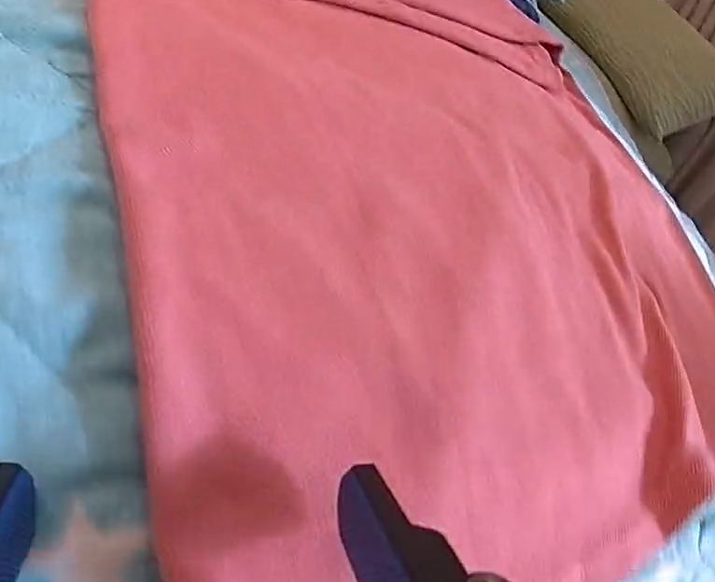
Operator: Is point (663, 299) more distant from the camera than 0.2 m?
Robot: Yes.
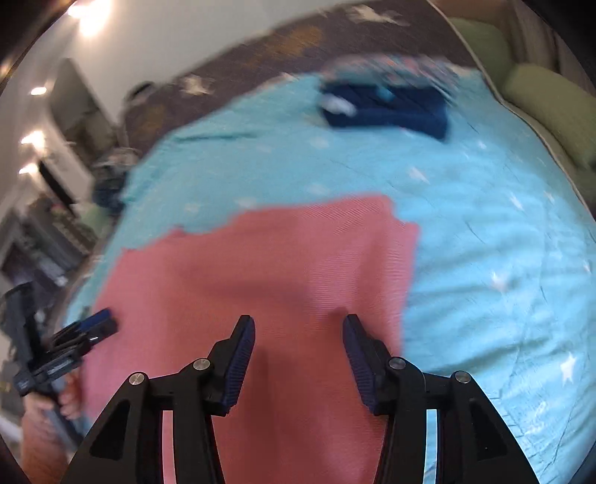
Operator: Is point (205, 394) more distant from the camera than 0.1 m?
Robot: No.
